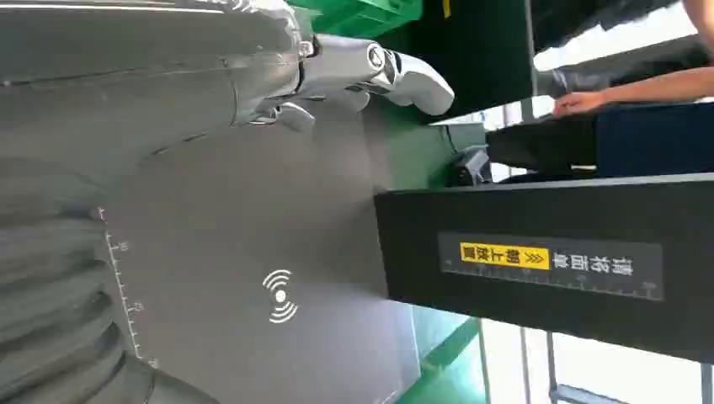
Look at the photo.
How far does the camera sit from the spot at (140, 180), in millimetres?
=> 206
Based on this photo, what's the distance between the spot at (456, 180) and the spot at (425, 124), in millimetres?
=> 73
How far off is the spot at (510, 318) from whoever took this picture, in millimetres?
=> 250
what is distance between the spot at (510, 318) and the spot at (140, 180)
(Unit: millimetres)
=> 250
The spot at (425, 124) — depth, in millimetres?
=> 394
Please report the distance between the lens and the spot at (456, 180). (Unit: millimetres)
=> 412
